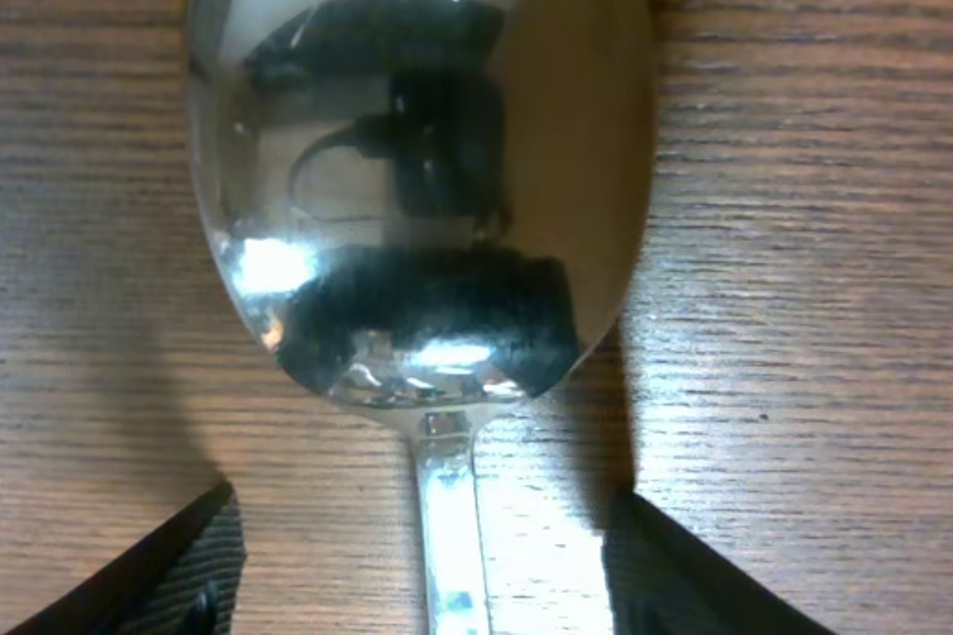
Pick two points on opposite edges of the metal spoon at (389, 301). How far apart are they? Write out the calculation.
Actual size ≈ 4.2 cm
Edge pixels: (235, 301), (620, 301)
Size in pixels = 620 - 235 = 385 px
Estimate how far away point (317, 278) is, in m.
0.062
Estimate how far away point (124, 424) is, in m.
0.086
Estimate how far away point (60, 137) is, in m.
0.066
